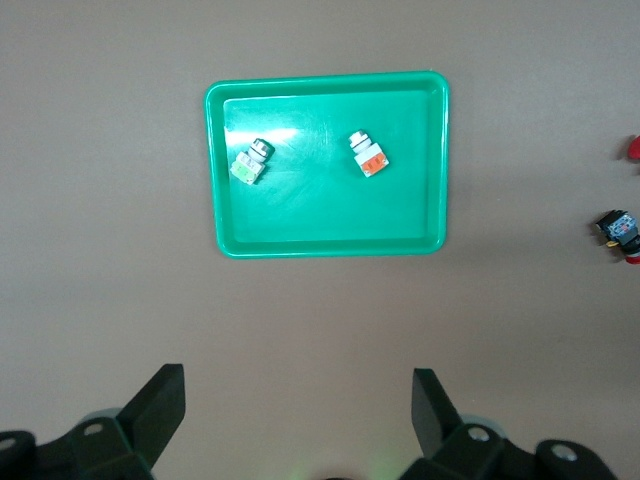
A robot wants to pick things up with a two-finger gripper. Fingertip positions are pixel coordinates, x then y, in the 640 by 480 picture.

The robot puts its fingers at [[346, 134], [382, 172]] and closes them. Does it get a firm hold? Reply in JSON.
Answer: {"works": true}

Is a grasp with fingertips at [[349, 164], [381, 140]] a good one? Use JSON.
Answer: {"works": true}

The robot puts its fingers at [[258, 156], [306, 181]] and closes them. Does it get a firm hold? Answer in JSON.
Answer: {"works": false, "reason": "finger_hits_object"}

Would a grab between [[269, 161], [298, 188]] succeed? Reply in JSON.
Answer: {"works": false, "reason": "finger_hits_object"}

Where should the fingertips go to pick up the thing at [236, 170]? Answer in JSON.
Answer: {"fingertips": [[237, 148], [270, 172]]}

